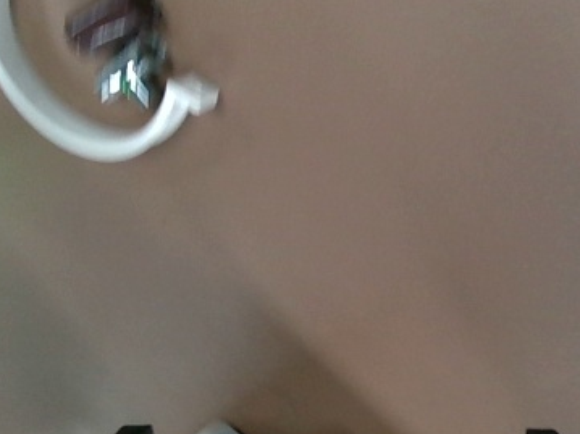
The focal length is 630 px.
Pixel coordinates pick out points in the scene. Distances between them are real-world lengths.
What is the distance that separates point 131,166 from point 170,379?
0.222 m

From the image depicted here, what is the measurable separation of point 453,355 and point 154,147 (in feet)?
0.896

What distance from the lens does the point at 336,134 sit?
0.415 meters

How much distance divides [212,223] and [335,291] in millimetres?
108

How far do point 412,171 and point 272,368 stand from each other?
0.235 meters

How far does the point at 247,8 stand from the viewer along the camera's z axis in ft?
1.313

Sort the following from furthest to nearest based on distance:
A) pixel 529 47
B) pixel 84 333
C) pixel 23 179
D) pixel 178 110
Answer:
pixel 84 333
pixel 23 179
pixel 178 110
pixel 529 47

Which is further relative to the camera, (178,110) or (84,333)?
(84,333)

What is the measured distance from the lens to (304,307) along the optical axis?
0.499 meters

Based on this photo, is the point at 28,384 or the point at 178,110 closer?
the point at 178,110

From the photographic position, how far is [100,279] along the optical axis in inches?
22.94

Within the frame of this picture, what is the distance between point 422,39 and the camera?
0.362m

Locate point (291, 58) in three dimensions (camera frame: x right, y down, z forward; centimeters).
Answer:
(0.2, -10.1, 40.4)

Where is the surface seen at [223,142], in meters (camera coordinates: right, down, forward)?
(-0.046, -0.053, 0.457)

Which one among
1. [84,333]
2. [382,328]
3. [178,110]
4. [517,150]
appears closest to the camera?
[517,150]

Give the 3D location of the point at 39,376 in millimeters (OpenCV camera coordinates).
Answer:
(-261, 169, 698)

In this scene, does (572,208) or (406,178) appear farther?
(406,178)

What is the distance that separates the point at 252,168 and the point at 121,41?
11.9 centimetres

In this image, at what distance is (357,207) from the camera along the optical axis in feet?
1.424

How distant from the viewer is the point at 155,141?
1.579ft

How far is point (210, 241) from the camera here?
506 millimetres

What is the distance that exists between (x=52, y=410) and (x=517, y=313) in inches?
20.96

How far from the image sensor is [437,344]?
46.1cm
